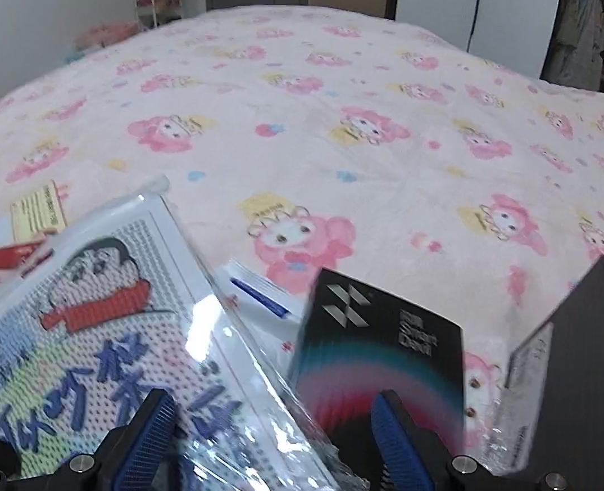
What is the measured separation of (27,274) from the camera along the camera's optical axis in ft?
0.510

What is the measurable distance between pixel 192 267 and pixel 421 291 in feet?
0.521

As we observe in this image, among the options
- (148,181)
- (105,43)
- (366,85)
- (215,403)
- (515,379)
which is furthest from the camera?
(105,43)

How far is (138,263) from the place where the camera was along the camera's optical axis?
0.146m

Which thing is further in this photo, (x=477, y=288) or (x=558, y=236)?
(x=558, y=236)

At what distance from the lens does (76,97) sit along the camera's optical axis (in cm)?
46.3

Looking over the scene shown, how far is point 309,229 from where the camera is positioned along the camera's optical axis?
0.880 feet

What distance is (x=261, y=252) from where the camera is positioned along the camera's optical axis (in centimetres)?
24.7

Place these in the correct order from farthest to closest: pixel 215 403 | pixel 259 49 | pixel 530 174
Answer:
1. pixel 259 49
2. pixel 530 174
3. pixel 215 403

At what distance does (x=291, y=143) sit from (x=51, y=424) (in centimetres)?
32.9

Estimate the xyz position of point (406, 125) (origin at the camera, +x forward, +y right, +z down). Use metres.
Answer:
(0.416, 0.135, -0.158)

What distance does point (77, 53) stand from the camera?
1.505 m

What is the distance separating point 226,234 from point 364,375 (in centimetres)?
15.0

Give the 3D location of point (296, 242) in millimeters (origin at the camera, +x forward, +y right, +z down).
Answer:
(257, -4, -3)

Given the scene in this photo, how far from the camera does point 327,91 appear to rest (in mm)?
469

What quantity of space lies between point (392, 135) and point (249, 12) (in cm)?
84.6

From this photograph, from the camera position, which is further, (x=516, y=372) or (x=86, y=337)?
(x=516, y=372)

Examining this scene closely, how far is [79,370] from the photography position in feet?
0.382

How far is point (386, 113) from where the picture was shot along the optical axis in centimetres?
43.4

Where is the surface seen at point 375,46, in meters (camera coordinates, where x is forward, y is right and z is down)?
(0.663, 0.165, -0.441)

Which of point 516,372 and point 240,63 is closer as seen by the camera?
point 516,372

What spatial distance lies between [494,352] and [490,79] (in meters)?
0.659

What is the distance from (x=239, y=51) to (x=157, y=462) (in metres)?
0.700
